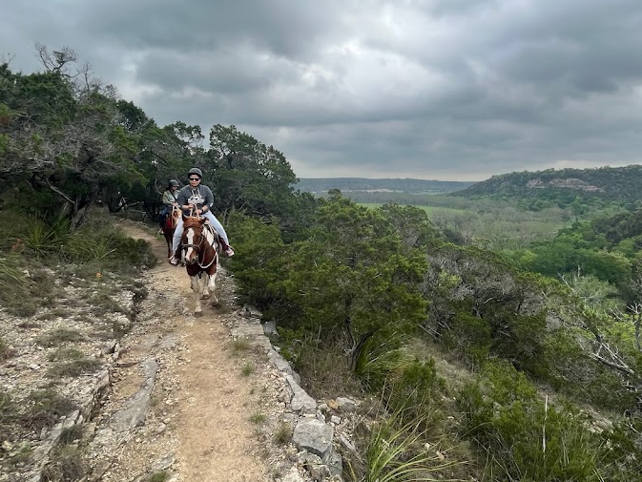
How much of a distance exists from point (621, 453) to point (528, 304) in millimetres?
9479

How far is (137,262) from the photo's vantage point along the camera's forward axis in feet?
38.5

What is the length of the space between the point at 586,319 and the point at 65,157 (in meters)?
13.5

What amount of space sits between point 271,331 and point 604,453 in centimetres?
551

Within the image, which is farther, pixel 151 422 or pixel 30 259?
pixel 30 259

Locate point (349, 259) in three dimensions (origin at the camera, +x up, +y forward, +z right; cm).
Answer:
(-38, 823, 70)

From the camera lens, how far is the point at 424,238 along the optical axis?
62.1 feet

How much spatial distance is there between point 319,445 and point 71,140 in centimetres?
1180

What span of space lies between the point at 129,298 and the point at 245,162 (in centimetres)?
1899

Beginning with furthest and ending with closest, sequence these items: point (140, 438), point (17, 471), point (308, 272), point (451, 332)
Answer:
point (451, 332) > point (308, 272) > point (140, 438) > point (17, 471)

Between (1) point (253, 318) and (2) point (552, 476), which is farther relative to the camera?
(1) point (253, 318)

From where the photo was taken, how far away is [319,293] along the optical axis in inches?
256

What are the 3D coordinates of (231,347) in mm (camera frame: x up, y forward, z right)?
(-1629, 6328, -1283)

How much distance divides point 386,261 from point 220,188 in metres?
19.8

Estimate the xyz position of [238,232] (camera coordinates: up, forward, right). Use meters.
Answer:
(0.27, 11.54, -2.21)

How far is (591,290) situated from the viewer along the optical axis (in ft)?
76.1

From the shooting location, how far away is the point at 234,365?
5.81 meters

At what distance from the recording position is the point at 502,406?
5330 mm

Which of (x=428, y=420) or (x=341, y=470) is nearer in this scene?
(x=341, y=470)

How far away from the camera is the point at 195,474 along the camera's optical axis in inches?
155

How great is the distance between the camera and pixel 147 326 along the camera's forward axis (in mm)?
7379

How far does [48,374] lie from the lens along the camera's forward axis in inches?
201

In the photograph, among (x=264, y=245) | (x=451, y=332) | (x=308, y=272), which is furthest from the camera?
(x=451, y=332)
